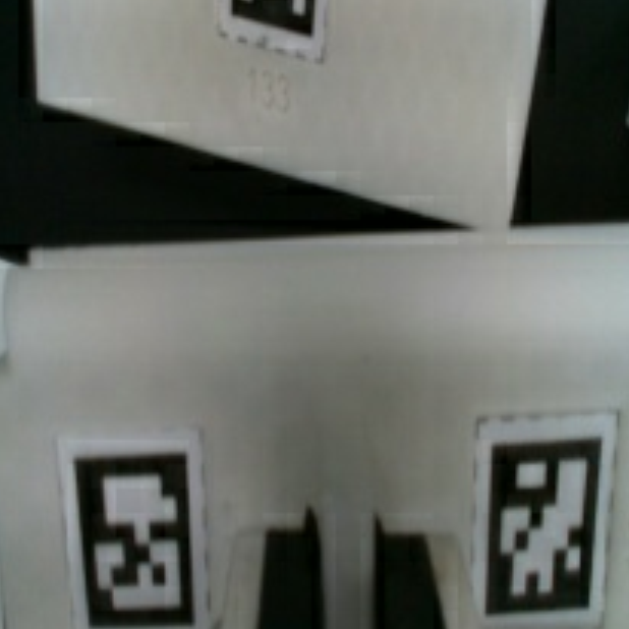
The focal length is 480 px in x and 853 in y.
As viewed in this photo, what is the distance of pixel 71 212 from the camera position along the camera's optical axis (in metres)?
0.159

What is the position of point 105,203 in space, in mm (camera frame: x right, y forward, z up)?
(-68, 157, 20)

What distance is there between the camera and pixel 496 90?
11.0 centimetres

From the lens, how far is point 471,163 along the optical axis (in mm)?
114

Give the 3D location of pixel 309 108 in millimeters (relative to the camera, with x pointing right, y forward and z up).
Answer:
(-1, 116, 28)

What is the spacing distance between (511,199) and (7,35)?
0.487 ft

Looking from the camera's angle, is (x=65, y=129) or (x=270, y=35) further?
(x=65, y=129)

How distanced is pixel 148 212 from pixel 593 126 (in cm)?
13.5

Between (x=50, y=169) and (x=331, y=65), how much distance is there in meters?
0.099

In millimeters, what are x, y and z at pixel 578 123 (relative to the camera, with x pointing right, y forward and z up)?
(75, 138, 31)

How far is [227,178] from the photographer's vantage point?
0.153 metres

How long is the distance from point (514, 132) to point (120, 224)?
119 mm

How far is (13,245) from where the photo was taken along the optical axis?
6.37 inches

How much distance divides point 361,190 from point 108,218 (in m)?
0.088

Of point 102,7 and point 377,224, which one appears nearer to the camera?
point 102,7

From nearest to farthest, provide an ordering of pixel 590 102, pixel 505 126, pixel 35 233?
pixel 505 126 → pixel 590 102 → pixel 35 233

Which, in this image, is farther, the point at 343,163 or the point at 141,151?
the point at 141,151

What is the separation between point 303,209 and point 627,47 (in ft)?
0.309

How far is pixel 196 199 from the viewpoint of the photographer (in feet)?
0.509

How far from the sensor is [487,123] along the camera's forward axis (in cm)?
11.2

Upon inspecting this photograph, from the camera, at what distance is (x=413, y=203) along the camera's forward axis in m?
0.118

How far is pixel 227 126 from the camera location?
0.120 metres

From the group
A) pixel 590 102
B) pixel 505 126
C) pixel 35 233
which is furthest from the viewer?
pixel 35 233
